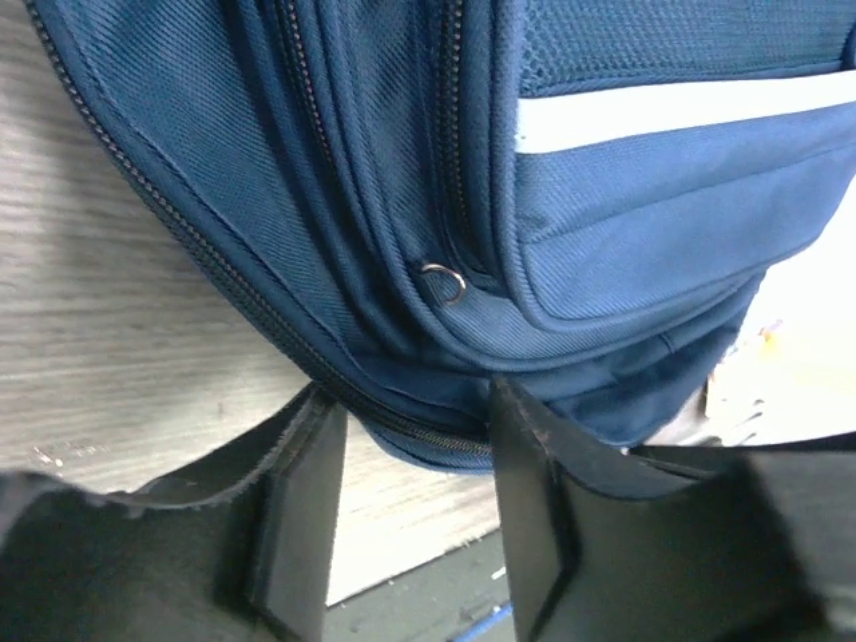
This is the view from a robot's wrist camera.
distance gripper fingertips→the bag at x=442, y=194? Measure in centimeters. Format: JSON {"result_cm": 6}
